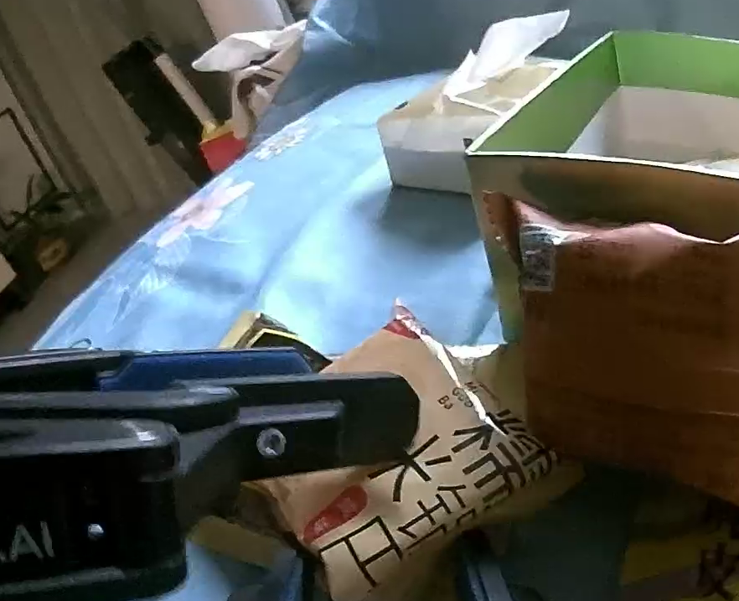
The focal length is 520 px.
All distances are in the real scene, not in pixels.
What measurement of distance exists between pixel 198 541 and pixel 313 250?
0.16 m

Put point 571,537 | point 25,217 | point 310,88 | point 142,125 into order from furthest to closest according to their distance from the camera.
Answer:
point 25,217, point 142,125, point 310,88, point 571,537

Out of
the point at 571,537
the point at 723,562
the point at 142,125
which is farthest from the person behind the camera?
the point at 142,125

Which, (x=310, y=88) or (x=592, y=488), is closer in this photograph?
(x=592, y=488)

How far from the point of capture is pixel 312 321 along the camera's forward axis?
8.30 inches

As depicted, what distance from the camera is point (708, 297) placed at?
3.03 inches

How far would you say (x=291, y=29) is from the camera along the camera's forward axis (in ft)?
2.28

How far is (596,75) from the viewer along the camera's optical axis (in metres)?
0.22

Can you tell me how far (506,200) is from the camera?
0.414ft

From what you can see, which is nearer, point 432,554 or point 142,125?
point 432,554

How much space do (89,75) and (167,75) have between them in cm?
70.1

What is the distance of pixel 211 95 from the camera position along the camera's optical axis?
1.26m

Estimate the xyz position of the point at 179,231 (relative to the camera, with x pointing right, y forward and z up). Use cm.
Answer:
(-13.7, 36.1, 5.5)

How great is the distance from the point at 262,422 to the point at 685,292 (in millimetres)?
76

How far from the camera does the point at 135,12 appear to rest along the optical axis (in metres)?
1.29

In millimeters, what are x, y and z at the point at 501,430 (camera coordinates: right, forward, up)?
(29, 108, -28)

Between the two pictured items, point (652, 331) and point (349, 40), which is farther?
point (349, 40)

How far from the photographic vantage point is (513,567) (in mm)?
107

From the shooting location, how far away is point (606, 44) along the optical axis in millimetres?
235

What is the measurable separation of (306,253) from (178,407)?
0.19 m

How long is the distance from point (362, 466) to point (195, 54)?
1.49 meters

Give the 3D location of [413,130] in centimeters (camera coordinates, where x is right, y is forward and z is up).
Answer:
(2.3, 26.7, 9.2)

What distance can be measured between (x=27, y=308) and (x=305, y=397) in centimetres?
212.8
